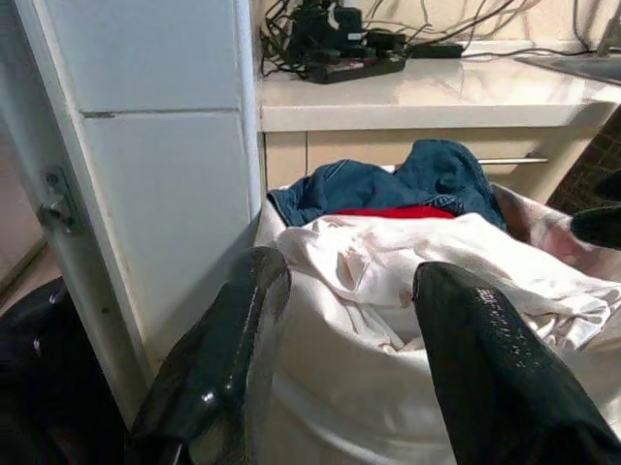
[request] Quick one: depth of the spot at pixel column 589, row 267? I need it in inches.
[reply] It's roughly 15.8 inches from the lens.
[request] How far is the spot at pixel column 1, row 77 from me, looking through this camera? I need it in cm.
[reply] The depth is 26.4 centimetres.
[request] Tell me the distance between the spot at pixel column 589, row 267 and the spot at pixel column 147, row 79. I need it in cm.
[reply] About 44.8 centimetres, straight-line.
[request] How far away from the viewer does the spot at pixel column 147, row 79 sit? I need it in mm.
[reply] Somewhere near 292 millimetres.
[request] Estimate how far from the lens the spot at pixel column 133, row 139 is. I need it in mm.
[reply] Depth: 314 millimetres.
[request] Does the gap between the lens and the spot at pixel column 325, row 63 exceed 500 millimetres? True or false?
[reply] True
